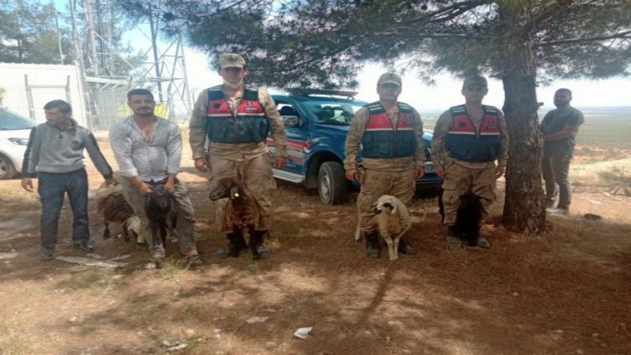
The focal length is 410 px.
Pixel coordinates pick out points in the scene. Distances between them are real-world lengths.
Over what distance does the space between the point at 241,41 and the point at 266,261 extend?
226cm

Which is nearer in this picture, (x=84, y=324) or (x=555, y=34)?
(x=84, y=324)

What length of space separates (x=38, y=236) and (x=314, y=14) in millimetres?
4212

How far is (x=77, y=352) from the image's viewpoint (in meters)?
2.59

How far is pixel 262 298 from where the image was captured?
10.9 ft

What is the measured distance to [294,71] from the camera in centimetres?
470

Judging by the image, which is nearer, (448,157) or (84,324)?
(84,324)

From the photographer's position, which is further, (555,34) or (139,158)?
(555,34)

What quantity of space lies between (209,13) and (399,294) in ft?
10.6

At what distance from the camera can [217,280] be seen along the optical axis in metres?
3.70

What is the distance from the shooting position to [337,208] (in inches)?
237

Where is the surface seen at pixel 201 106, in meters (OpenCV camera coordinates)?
(-1.10, -0.68, 3.98)

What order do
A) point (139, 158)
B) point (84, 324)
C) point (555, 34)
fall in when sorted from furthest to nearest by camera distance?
point (555, 34)
point (139, 158)
point (84, 324)

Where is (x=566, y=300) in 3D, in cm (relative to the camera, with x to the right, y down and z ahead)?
(192, 94, 317)

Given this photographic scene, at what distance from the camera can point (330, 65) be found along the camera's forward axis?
476 centimetres

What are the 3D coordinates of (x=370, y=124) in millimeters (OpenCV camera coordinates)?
(528, -505, 3986)

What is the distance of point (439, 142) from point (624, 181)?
647 centimetres

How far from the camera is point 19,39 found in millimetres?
29547

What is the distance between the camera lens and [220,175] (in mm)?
4043

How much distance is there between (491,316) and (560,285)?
0.89 meters

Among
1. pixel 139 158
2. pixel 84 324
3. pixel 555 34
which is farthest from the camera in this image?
pixel 555 34

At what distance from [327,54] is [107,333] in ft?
10.7

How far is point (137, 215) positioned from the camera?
412cm
